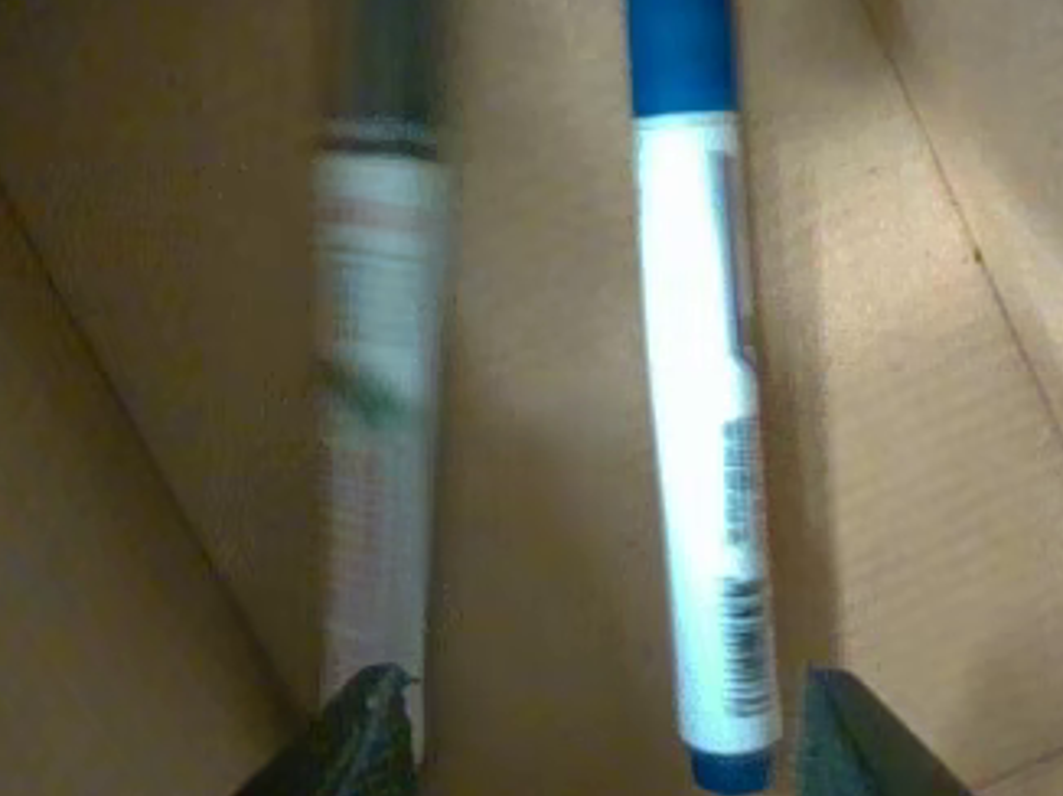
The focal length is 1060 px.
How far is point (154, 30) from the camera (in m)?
0.159
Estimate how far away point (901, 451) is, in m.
0.165
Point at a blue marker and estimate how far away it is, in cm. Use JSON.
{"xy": [679, 34], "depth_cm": 14.3}
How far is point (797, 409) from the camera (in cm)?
16.4
